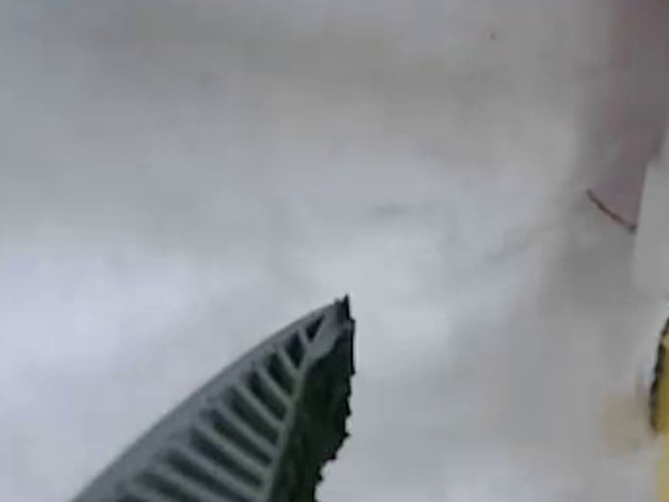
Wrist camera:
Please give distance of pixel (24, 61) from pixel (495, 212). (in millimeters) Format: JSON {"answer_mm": 79}
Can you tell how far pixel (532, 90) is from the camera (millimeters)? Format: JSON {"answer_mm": 139}
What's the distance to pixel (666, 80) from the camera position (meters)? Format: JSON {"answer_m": 0.138}
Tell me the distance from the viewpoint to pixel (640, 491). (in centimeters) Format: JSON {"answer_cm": 16.3}
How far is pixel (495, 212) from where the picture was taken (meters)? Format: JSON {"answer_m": 0.147}
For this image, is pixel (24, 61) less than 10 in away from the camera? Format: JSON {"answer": true}
